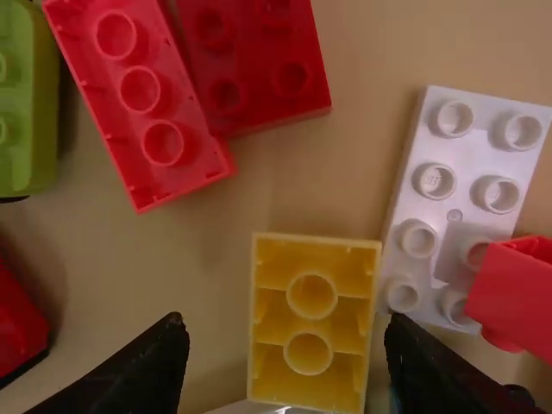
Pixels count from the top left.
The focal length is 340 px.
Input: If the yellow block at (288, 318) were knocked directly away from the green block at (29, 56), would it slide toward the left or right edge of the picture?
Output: right
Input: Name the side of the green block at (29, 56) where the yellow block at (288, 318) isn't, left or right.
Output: left
